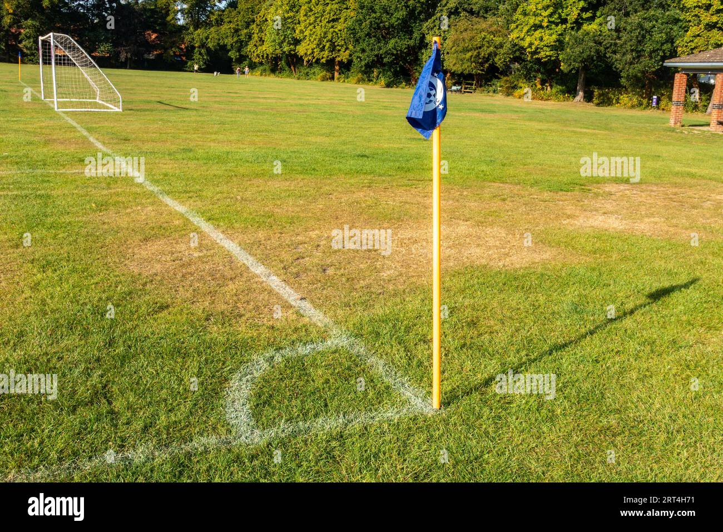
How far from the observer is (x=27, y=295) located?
18.6ft

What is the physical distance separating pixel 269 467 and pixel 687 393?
3011 millimetres

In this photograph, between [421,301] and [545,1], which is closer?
[421,301]

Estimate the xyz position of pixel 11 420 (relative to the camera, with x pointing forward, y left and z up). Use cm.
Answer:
(379, 220, -98)

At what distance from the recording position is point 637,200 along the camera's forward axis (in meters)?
11.6

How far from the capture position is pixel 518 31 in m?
50.0

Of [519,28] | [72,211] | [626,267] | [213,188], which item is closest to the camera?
[626,267]

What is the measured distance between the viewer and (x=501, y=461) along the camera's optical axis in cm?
350

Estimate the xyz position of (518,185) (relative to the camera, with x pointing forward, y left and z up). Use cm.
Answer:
(1249, -325, 168)

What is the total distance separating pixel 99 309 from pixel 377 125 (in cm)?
1884

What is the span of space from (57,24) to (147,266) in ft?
286

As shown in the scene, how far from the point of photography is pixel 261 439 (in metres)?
3.66

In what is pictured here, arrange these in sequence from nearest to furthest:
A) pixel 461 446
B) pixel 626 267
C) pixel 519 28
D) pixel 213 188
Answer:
pixel 461 446 → pixel 626 267 → pixel 213 188 → pixel 519 28

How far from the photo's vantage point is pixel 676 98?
2930 cm

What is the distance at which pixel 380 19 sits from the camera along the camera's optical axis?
225 feet

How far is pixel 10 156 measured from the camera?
1255cm

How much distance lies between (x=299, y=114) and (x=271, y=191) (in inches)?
648

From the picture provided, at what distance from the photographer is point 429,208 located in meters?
10.1

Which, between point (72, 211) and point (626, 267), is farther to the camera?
point (72, 211)

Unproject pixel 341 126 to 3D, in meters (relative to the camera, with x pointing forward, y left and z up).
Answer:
(22.05, 0.72, 5.10)

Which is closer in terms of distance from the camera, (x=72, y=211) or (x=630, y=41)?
(x=72, y=211)

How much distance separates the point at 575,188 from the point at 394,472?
10270 millimetres

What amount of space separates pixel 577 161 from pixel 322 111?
15579 mm
